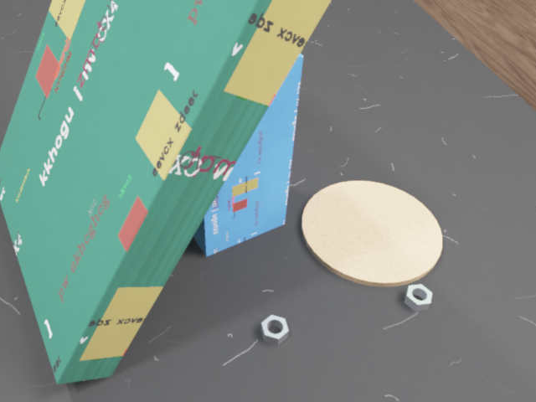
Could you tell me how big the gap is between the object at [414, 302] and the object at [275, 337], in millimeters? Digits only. 71
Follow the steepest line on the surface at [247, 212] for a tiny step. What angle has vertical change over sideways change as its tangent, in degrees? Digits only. 90
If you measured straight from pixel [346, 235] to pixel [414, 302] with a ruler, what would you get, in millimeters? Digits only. 59
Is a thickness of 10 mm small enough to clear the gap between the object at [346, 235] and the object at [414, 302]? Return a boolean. False
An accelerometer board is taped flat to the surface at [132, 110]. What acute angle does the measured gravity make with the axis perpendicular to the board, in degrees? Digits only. 57
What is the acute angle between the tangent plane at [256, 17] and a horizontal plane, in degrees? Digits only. 90
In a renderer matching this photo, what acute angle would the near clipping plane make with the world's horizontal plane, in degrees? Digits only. 46
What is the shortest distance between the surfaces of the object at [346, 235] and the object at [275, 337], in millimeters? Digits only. 48
